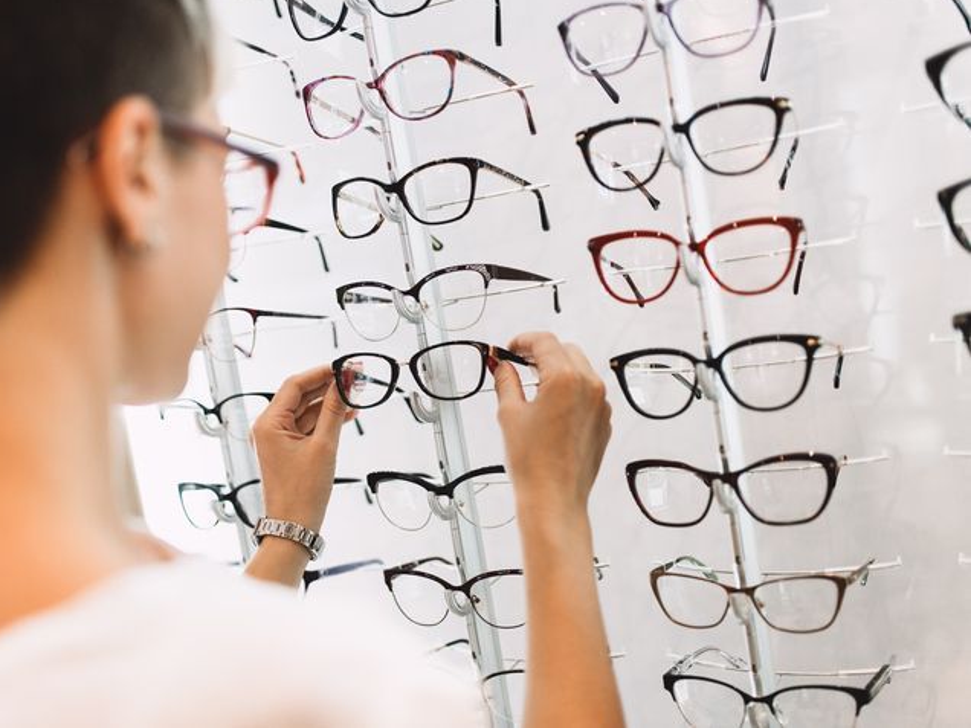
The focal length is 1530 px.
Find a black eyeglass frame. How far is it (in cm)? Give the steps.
Location: (724, 377)
Opposite edges: (620, 380), (843, 359)
Apparent span = sqrt((843 - 620)^2 + (380 - 359)^2) = 224 px
Actual span ≈ 14.7 cm
Distance from the camera = focal length * actual span / apparent span = 1530 * 14.7 / 224 = 100.4 cm
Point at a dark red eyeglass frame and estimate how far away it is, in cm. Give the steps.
Location: (387, 98)
Opposite edges: (304, 101), (512, 80)
Apparent span = sqrt((512 - 304)^2 + (101 - 80)^2) = 209 px
Actual span ≈ 15.0 cm
Distance from the camera = focal length * actual span / apparent span = 1530 * 15.0 / 209 = 109.8 cm
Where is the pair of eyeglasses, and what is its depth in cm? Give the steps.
Location: (736, 368)
Opposite edges: (620, 386), (843, 362)
Apparent span = sqrt((843 - 620)^2 + (386 - 362)^2) = 224 px
Actual span ≈ 15.3 cm
Distance from the camera = focal length * actual span / apparent span = 1530 * 15.3 / 224 = 104.5 cm
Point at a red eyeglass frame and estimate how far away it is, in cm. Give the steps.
Location: (701, 251)
Opposite edges: (594, 264), (803, 251)
Apparent span = sqrt((803 - 594)^2 + (264 - 251)^2) = 209 px
Actual span ≈ 13.6 cm
Distance from the camera = focal length * actual span / apparent span = 1530 * 13.6 / 209 = 99.6 cm
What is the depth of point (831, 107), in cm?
102.0
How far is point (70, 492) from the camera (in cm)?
65.7
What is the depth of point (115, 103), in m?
0.666
